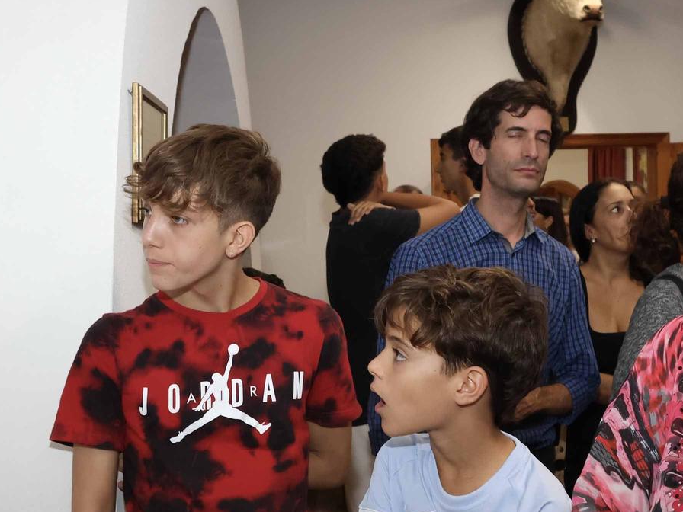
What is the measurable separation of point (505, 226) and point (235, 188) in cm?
104

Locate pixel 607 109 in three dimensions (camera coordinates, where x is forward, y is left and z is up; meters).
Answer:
(7.04, -1.84, 1.01)

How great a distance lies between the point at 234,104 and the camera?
3845mm

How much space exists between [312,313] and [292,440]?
23 centimetres

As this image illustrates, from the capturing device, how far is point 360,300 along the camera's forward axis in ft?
11.3

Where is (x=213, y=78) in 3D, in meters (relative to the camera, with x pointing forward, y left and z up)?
(3.78, 0.46, 0.64)

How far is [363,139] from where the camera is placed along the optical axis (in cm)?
367

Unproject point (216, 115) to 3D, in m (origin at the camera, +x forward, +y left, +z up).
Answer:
(3.95, 0.47, 0.53)

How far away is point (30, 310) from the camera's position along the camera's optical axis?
2043 mm

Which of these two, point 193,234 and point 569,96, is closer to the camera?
point 193,234

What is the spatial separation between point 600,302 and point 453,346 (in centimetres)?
181

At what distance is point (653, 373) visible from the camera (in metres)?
1.24

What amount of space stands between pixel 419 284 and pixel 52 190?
0.81 metres

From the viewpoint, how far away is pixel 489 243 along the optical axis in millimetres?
2584

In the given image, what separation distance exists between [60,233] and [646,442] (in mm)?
1281

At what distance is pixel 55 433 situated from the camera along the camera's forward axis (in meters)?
1.69

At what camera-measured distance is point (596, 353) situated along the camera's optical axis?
10.3 feet

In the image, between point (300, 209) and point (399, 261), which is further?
point (300, 209)

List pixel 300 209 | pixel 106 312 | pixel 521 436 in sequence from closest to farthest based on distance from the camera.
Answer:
pixel 106 312, pixel 521 436, pixel 300 209

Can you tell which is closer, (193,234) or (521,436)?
(193,234)

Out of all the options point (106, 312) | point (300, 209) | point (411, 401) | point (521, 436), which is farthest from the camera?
point (300, 209)

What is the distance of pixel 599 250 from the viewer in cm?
339

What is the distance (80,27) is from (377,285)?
1566 millimetres
